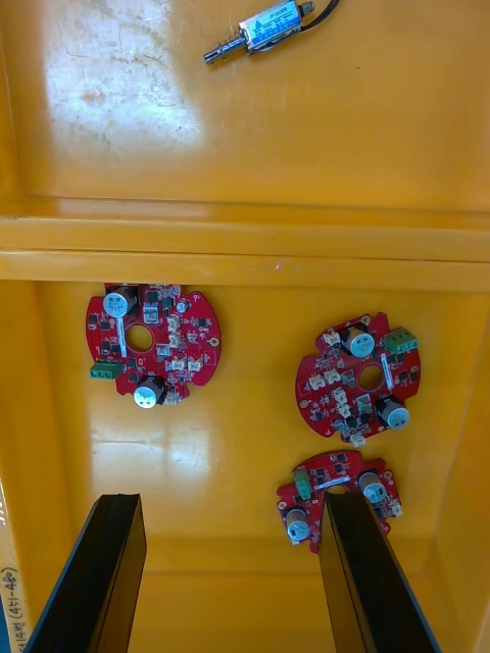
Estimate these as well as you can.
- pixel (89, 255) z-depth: 18.8 centimeters.
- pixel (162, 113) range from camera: 22.7 centimeters.
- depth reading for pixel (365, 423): 28.3 centimeters.
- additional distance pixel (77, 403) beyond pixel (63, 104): 6.3 centimeters.
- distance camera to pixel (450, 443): 30.1 centimeters.
